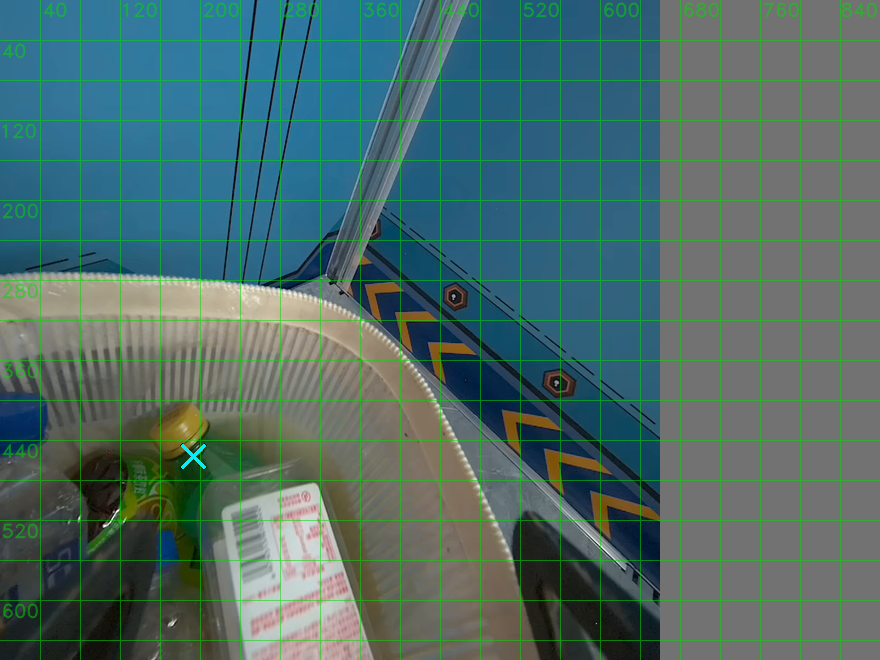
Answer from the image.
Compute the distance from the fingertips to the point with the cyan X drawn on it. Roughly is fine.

roughly 16 cm

